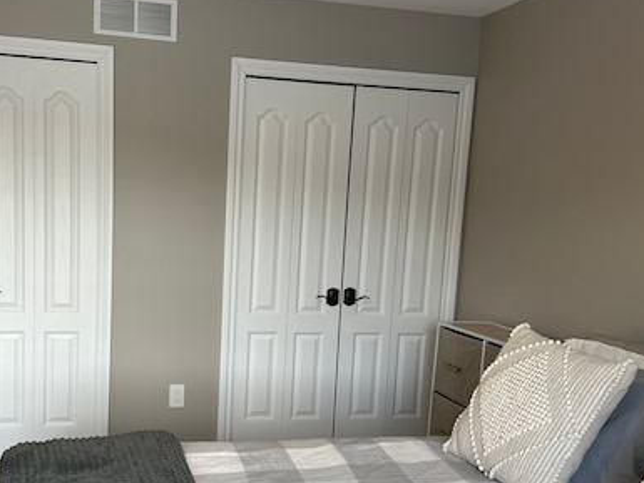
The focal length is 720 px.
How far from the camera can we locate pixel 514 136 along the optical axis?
3.77 meters

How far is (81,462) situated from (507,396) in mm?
1264

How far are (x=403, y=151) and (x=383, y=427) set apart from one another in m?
1.58

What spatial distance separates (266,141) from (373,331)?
48.0 inches

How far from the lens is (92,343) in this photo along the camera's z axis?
3.58 metres

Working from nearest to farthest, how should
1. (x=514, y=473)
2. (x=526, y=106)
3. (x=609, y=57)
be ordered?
(x=514, y=473)
(x=609, y=57)
(x=526, y=106)

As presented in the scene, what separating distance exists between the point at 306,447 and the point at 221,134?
1964 millimetres

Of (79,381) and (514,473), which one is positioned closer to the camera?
(514,473)

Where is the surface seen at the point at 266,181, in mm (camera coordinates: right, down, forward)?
(-295, -315, 3814)

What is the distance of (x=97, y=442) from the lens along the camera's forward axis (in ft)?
6.91

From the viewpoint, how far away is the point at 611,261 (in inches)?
119

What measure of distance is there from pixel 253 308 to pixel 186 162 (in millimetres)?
844

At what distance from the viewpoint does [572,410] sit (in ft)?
6.49

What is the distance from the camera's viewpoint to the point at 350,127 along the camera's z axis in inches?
155

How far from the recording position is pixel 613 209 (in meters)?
3.04

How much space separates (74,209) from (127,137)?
1.47 ft

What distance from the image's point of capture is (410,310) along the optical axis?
413cm

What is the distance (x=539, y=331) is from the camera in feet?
11.2

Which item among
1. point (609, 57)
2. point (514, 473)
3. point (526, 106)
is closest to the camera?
point (514, 473)

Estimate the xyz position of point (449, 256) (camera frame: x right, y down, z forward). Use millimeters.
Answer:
(719, 91, 4160)

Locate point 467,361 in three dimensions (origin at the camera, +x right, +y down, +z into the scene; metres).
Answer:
(0.68, 0.57, 3.39)

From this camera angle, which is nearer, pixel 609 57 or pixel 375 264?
pixel 609 57

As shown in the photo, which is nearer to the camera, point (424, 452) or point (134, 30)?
point (424, 452)
